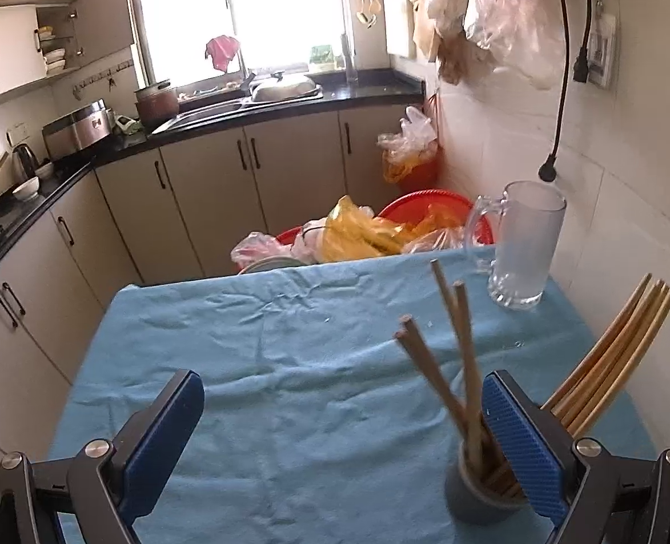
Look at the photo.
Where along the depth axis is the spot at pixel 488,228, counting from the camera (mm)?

Maybe 774 millimetres.

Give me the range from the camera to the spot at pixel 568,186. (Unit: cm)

The depth is 51.9 centimetres.

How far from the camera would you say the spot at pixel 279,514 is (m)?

It's 0.257 metres away.

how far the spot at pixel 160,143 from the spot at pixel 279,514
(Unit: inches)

55.2 inches or so.

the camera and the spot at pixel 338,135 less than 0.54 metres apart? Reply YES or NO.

NO

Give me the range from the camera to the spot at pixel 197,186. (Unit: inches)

Roughly 54.1 inches.

